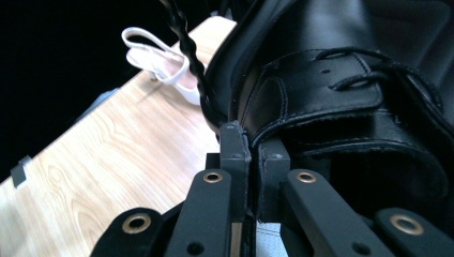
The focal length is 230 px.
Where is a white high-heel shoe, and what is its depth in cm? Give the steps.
Pixel: (166, 63)
Edge pixels: (155, 77), (173, 49)
Size in the image = sqrt((173 - 155)^2 + (77 - 49)^2) = 33 px
True size: about 6.2 cm
Distance = focal length * true size / size in the image = 230 * 6.2 / 33 = 43.2 cm
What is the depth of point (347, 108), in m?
0.08
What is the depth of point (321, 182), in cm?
7.0
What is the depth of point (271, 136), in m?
0.09
